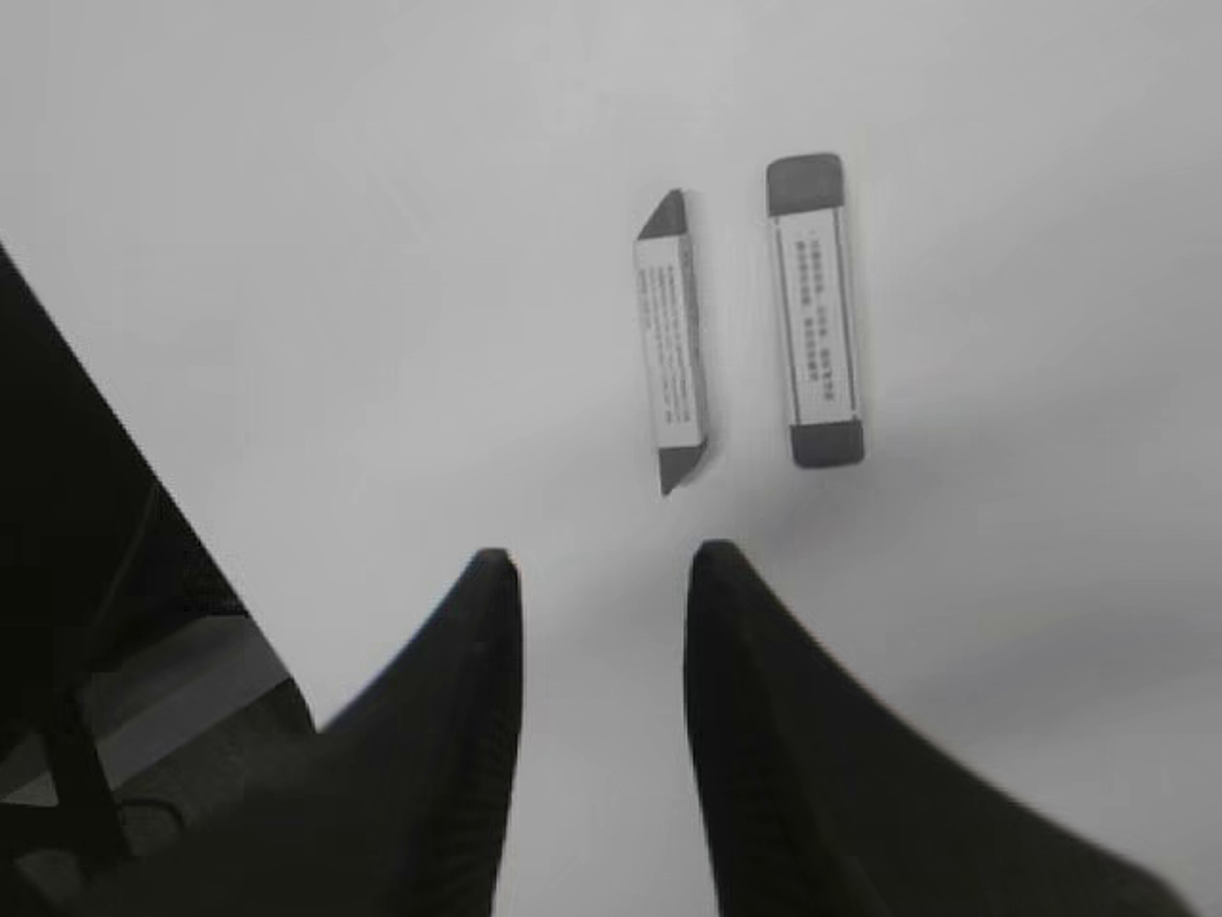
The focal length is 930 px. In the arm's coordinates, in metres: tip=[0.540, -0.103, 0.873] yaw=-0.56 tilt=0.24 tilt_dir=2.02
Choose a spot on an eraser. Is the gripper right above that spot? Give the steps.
Eraser: at (808, 230)
Spot straight below the gripper: (680, 424)
Error right in the image ≈ 0.025 m
Error up in the image ≈ 0.041 m
Image right, in the arm's axes = (cos(yaw), sin(yaw)) = (cos(-0.56), sin(-0.56)) = (0.847, -0.531)
Image up, in the arm's axes = (-sin(yaw), cos(yaw)) = (0.531, 0.847)
Move = error right * image right + error up * image up = 0.025 * (0.847, -0.531) + 0.041 * (0.531, 0.847) = (0.043, 0.021) m
New position = tip + move = (0.540, -0.103) + (0.043, 0.021) = (0.583, -0.082) m
Distance to move = sqrt(0.043^2 + 0.021^2) = 0.048 m
Lined up (within 0.02 m)? 0.048 >= 0.02, so no
